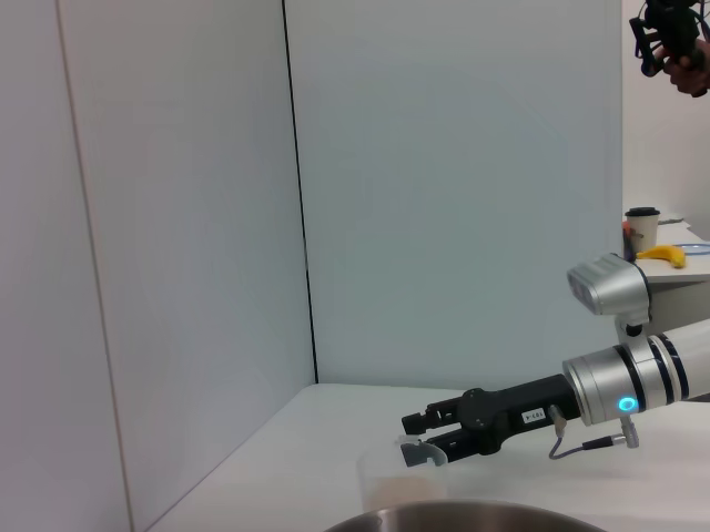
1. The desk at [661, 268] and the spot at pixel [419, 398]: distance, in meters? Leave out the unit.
1.146
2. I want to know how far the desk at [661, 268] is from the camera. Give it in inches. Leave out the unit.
68.4
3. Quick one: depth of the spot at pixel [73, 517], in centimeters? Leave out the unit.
51.4
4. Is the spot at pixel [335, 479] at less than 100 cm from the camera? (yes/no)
Yes.
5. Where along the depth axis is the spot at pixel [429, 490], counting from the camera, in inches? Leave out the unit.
20.2
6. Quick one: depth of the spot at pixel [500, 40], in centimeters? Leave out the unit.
77.9
